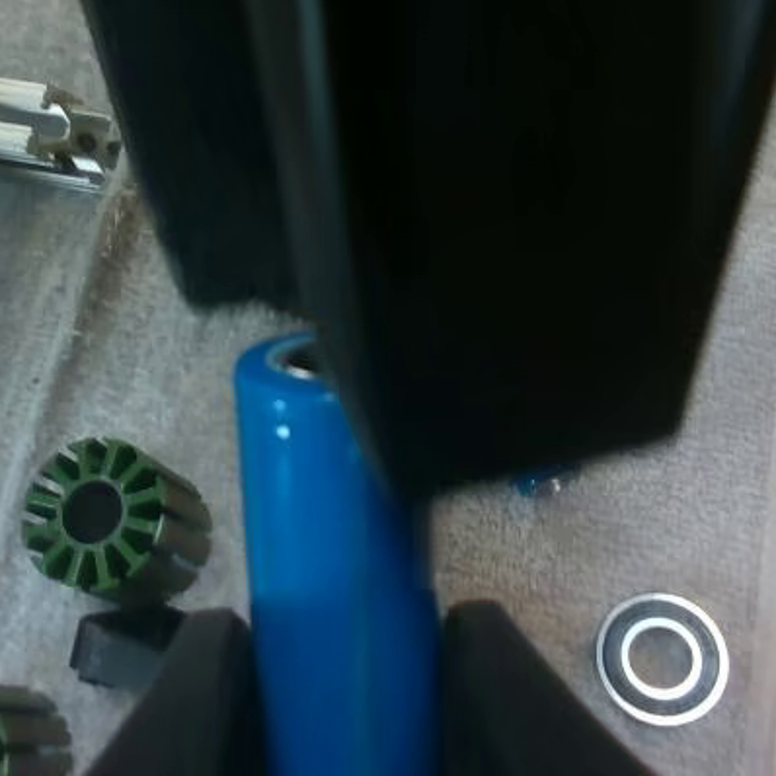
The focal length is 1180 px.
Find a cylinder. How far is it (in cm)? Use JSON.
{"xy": [326, 562], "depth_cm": 8.8}
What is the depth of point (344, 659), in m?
0.090
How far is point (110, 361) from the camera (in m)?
0.359
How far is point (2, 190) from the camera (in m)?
0.388
